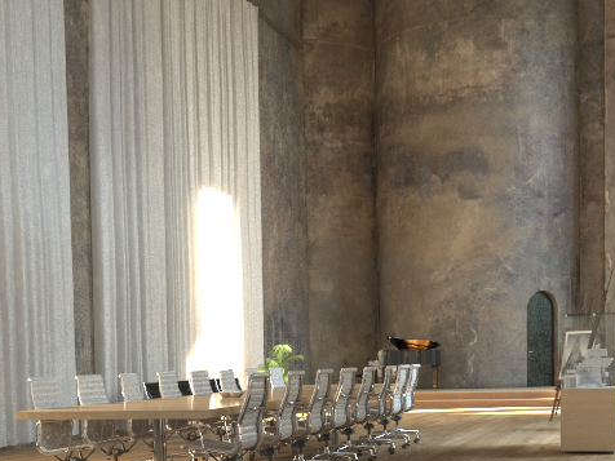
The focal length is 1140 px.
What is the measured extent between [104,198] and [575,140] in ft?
48.0

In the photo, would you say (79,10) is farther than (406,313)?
No

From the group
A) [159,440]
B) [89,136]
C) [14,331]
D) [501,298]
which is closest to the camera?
[159,440]

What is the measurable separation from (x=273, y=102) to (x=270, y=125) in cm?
61

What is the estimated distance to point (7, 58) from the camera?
15480 mm

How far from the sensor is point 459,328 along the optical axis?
89.9 feet

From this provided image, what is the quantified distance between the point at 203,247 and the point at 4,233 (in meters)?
7.02

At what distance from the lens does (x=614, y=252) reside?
20299mm

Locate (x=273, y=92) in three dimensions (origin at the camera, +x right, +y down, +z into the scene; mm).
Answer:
(-804, -3086, 26953)

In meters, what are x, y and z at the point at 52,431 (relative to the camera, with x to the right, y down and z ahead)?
(-2.11, 1.64, 9.17)

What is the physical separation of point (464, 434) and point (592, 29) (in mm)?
15898

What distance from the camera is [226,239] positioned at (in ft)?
75.5

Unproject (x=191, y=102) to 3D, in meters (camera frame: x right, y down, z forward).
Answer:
(-2.15, -2.32, 21.71)

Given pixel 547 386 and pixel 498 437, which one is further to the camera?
pixel 547 386

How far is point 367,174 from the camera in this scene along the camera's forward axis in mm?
29992

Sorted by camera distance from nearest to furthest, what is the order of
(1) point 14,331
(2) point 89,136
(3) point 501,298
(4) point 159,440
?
(4) point 159,440 → (1) point 14,331 → (2) point 89,136 → (3) point 501,298

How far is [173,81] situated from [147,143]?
68.2 inches

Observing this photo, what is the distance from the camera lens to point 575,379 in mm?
22853

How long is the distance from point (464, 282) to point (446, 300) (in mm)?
599

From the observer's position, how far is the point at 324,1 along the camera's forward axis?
29766mm

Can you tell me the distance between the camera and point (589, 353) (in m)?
23.3

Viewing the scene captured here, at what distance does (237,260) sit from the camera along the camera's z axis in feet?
77.0
